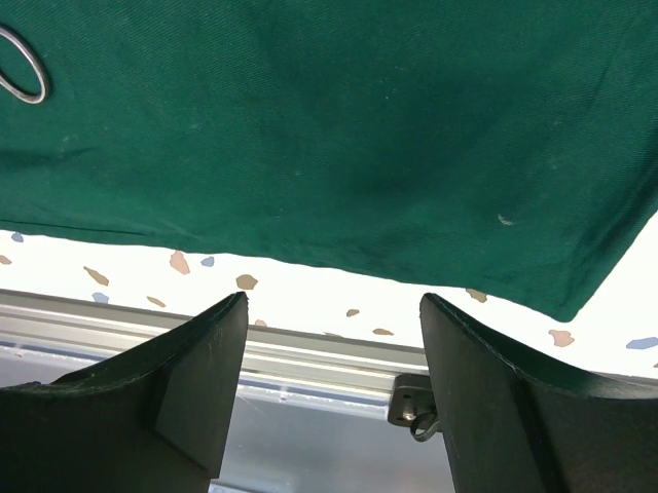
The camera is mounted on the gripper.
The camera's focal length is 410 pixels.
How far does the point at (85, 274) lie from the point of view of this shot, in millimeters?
258 mm
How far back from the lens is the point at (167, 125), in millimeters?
161 mm
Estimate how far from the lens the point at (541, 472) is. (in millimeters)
66 mm
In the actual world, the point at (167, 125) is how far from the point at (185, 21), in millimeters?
43 mm
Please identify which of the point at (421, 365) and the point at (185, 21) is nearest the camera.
the point at (185, 21)
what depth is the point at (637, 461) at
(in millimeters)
47 mm
